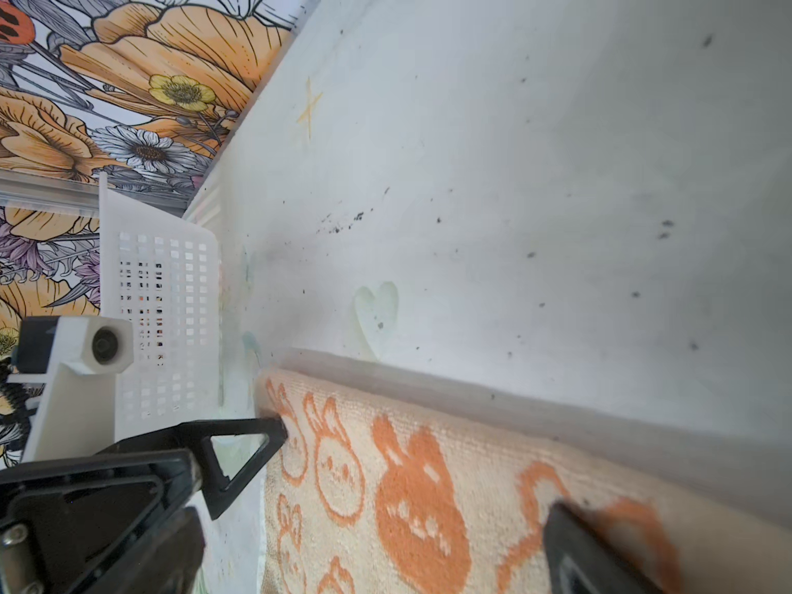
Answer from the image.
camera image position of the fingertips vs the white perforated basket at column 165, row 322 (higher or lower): lower
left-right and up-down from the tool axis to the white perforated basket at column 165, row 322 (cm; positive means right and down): (-19.8, 6.0)
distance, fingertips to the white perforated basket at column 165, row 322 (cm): 32.0
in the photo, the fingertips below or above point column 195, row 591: above
